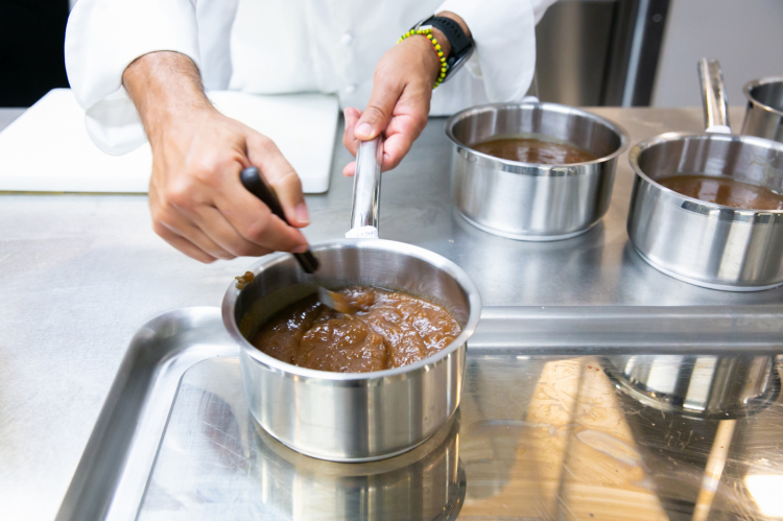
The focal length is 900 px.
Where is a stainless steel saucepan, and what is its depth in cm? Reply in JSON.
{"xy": [354, 397], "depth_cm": 50.4}
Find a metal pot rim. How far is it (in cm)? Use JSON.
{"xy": [371, 375], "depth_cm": 49.5}
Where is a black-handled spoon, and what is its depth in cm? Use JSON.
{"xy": [275, 206], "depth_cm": 54.5}
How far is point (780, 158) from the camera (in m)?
0.767
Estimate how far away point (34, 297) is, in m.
0.689
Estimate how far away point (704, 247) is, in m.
0.690
